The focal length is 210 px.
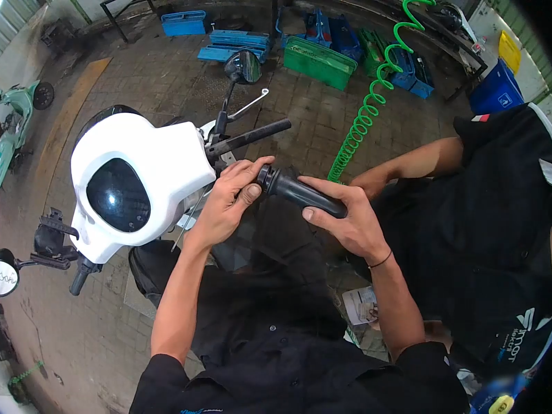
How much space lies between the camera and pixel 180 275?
0.301m

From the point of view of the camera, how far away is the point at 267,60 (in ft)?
5.173

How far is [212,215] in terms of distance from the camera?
288 mm

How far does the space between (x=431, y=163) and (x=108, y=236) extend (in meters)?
0.686

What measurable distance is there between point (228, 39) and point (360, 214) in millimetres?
1914

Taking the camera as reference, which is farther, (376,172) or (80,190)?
(376,172)

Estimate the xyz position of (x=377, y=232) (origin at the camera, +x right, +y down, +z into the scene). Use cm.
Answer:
(14.4, 3.6, 27.6)

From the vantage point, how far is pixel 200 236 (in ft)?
0.982

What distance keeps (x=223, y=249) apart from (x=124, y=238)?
27.81 inches

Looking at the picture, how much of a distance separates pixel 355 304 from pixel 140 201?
2.337ft

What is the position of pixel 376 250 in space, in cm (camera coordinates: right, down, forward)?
(14.2, 6.0, 27.1)

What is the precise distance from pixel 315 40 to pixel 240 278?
69.65 inches

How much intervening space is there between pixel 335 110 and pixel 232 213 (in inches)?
57.71

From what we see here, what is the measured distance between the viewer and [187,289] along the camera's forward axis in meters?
0.305

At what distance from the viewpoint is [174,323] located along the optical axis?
287 mm

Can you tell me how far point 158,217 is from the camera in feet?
1.054

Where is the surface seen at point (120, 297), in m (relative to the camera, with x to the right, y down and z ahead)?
(-1.167, 0.709, 1.195)

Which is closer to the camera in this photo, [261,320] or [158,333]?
[158,333]

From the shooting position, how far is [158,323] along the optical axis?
0.930 ft

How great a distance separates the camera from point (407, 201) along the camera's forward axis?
460mm

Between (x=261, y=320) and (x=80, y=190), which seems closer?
(x=80, y=190)
